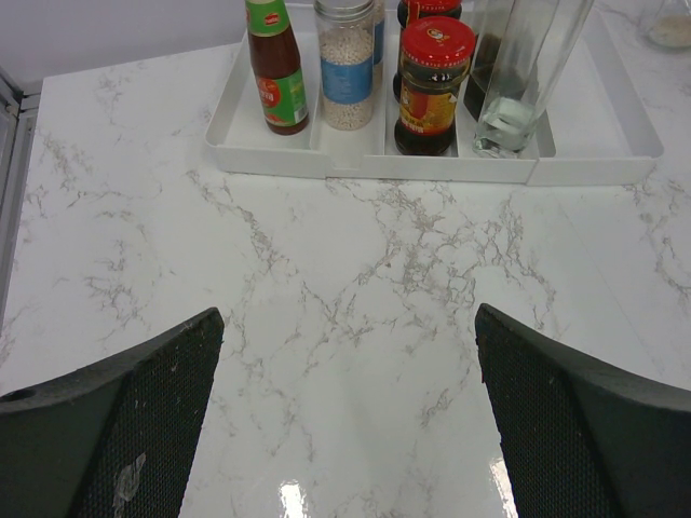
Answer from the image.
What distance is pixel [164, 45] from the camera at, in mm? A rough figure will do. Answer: 603 millimeters
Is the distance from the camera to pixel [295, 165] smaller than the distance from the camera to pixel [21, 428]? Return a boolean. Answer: false
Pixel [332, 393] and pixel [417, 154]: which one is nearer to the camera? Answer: pixel [332, 393]
